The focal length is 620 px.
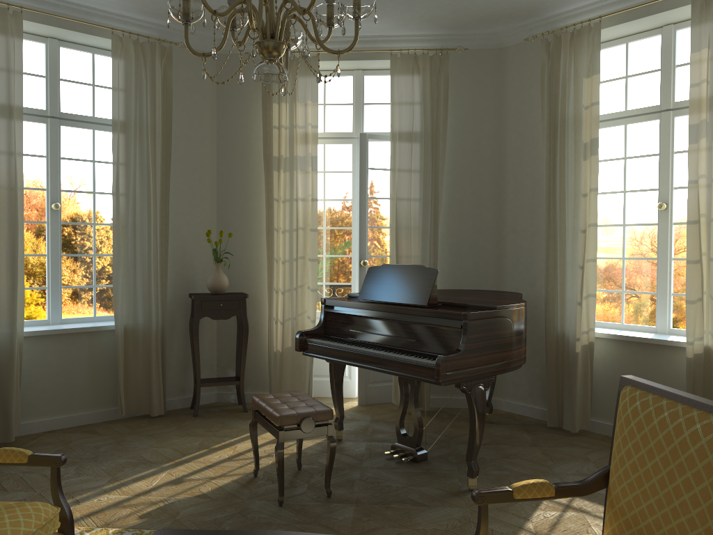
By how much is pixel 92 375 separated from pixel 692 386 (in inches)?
192

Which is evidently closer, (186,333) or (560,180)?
(560,180)

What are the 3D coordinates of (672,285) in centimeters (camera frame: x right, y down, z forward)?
(260, 15, 507)

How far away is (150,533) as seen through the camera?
3.33m

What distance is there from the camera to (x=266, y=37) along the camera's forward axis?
7.22ft

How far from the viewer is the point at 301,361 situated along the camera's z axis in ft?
19.9

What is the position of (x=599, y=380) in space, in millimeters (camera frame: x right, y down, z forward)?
(2061, 958, 5230)

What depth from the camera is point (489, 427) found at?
539 cm

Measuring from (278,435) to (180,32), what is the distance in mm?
4043

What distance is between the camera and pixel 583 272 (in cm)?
504

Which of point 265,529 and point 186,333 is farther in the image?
point 186,333

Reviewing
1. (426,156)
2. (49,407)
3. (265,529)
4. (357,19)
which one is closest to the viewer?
(357,19)

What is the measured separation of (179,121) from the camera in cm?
592

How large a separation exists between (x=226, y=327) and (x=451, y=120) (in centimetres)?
302

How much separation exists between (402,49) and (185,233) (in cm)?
272

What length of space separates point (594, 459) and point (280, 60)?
374 cm

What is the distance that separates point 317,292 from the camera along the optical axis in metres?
5.97

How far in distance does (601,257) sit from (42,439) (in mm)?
4988

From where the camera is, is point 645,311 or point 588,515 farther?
point 645,311

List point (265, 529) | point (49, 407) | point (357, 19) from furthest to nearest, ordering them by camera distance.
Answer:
point (49, 407), point (265, 529), point (357, 19)

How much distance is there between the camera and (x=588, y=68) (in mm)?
5050

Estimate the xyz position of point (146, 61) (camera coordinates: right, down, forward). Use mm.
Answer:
(-1872, -1835, 5506)

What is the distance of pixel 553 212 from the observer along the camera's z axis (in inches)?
210
